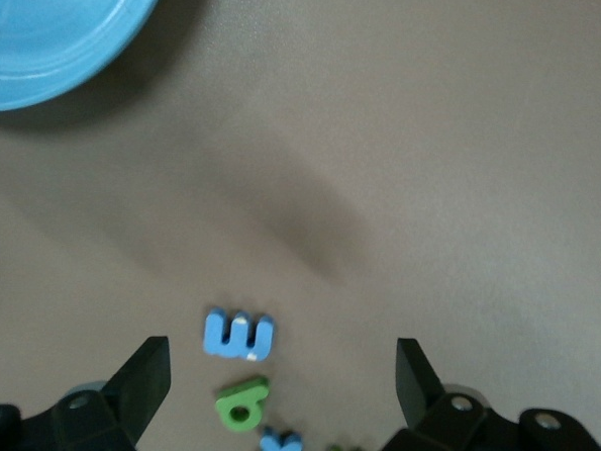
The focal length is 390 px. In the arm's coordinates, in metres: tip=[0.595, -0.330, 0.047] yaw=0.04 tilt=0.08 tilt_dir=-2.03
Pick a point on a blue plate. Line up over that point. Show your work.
Blue plate: at (56, 21)
Going straight down, the gripper lands at: (292, 311)
Offset right in the image ~ -0.110 m
Offset up in the image ~ 0.150 m
Image right, in the arm's axes = (cos(yaw), sin(yaw)) = (cos(0.04), sin(0.04)) = (0.999, 0.040)
Image up, in the arm's axes = (-sin(yaw), cos(yaw)) = (-0.040, 0.999)
Move = offset right * image right + offset up * image up = -0.110 * (0.999, 0.040) + 0.150 * (-0.040, 0.999) = (-0.116, 0.145) m
Goal = tip + move = (0.595, -0.330) + (-0.116, 0.145) = (0.479, -0.185) m
Length of the move = sqrt((-0.116)**2 + 0.145**2) = 0.186 m
Lined up to begin with (within 0.02 m)? 0.186 >= 0.02, so no
